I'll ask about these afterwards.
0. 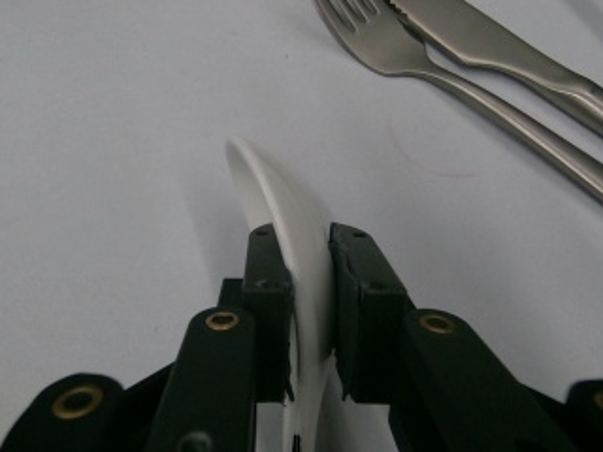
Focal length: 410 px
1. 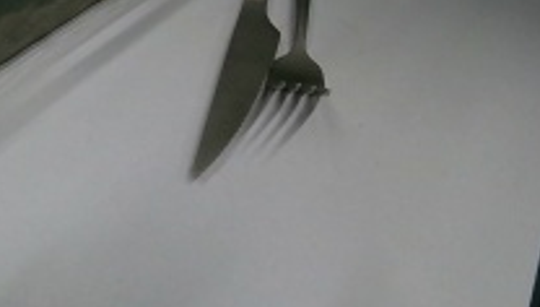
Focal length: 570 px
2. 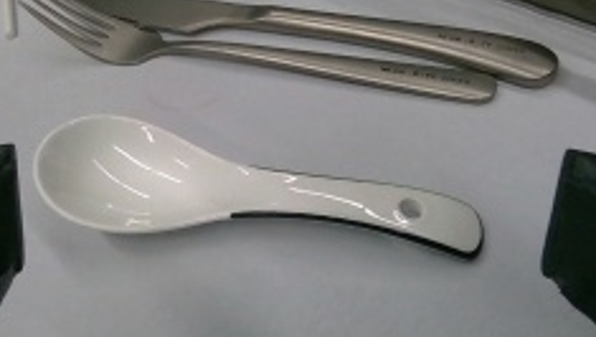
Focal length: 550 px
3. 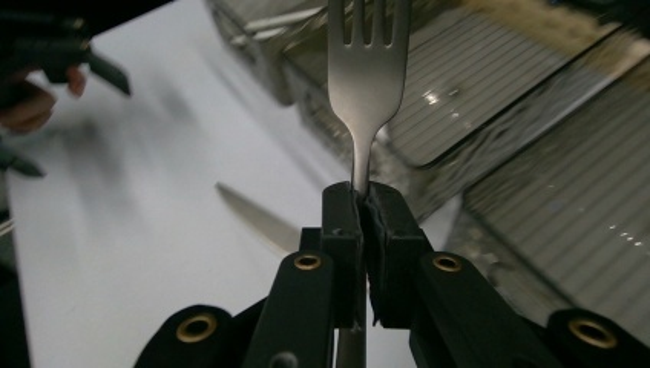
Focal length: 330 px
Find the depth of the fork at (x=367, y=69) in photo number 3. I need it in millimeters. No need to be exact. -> 83
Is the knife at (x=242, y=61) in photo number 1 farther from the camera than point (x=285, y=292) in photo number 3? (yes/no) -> yes
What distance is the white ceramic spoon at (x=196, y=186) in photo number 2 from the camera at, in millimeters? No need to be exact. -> 179
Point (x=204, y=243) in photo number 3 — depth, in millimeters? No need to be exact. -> 261
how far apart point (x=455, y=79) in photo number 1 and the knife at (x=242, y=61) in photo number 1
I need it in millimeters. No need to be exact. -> 96
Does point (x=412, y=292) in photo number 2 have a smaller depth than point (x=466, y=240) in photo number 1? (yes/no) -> yes
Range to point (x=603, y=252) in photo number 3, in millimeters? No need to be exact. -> 213
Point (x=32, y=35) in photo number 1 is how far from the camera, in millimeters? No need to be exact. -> 231
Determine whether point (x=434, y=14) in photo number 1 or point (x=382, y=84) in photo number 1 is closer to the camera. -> point (x=382, y=84) in photo number 1
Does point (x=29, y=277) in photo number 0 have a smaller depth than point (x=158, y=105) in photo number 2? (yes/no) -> yes
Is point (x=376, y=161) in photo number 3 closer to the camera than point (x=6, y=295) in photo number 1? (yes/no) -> no
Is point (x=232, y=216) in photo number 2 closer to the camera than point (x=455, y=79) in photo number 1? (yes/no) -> yes
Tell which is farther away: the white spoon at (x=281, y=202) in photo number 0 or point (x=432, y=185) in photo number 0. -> point (x=432, y=185) in photo number 0
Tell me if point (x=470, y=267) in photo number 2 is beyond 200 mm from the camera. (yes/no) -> no
